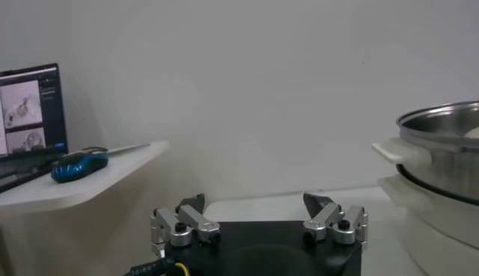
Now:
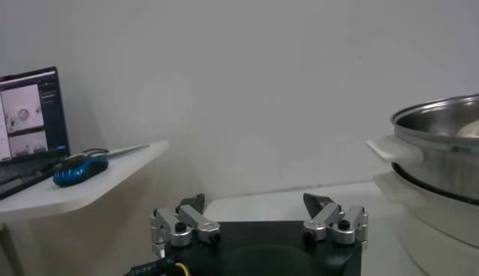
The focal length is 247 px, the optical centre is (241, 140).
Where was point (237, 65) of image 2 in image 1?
[240, 66]
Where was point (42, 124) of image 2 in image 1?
[40, 120]
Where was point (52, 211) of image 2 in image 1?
[49, 206]
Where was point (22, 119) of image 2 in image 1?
[21, 115]
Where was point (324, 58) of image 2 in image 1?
[327, 61]
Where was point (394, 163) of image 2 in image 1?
[399, 166]
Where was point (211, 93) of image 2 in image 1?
[213, 93]
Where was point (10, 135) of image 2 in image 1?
[7, 131]
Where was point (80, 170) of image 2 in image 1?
[79, 166]
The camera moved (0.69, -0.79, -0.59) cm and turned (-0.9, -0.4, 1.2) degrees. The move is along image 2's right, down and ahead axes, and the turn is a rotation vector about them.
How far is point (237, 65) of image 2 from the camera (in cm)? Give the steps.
In image 1: (240, 66)
Lens distortion: small
With the camera's turn undone = (240, 66) rotated by (0.9, 0.4, -1.2) degrees = (240, 62)
Parallax in x = 240 - 237 = 3 px, too small to triangulate
Estimated depth ≈ 65.0 cm
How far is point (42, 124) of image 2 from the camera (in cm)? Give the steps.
In image 1: (40, 120)
Lens distortion: small
With the camera's turn undone = (40, 120) rotated by (0.9, 0.4, -1.2) degrees = (42, 120)
Parallax in y = 120 - 124 = -4 px, too small to triangulate
Estimated depth ≈ 64.2 cm
